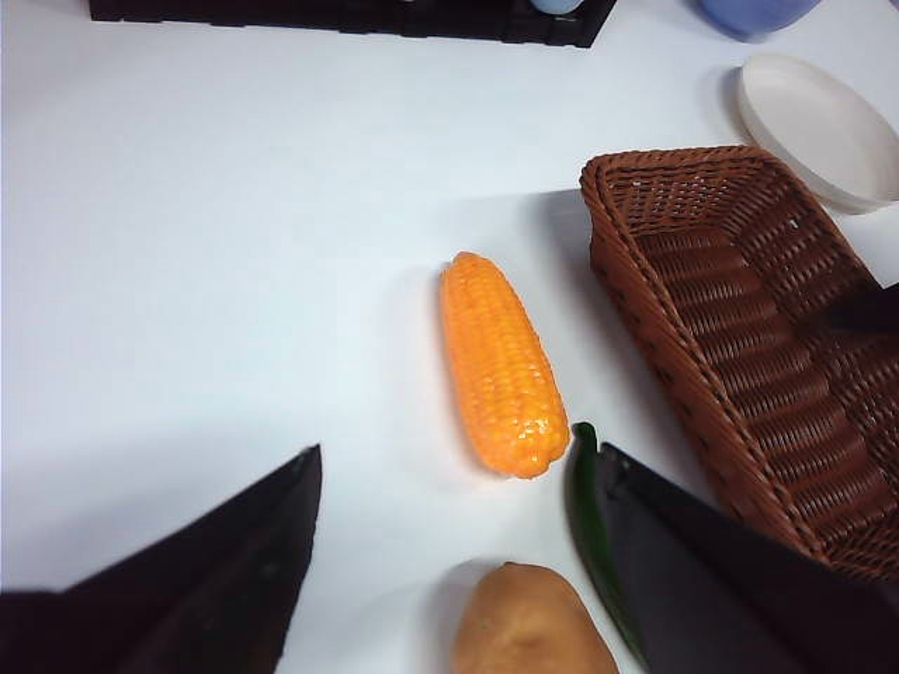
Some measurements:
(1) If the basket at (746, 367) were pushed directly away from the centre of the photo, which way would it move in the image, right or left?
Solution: right
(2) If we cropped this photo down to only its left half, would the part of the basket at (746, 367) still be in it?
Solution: no
